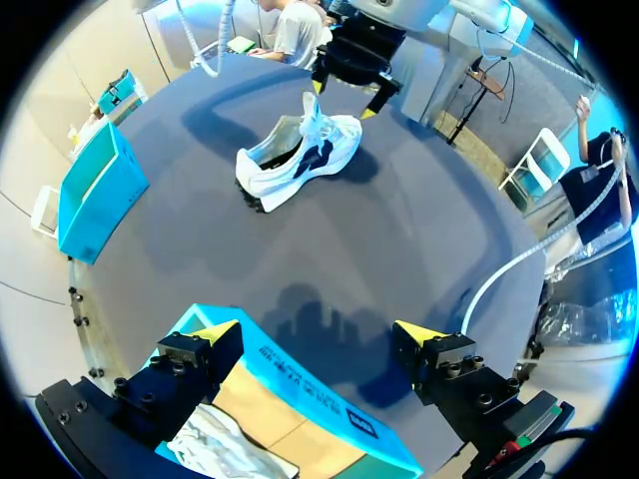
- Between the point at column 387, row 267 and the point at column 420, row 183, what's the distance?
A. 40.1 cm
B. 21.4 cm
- B
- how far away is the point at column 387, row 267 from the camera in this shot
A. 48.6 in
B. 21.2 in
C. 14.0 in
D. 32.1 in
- C
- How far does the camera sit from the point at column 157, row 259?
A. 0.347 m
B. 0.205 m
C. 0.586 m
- A
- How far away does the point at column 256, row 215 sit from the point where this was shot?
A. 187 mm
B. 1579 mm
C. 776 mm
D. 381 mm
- D
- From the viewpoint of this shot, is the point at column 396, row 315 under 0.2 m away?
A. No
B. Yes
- A
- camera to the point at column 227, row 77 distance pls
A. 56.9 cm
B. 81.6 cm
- A
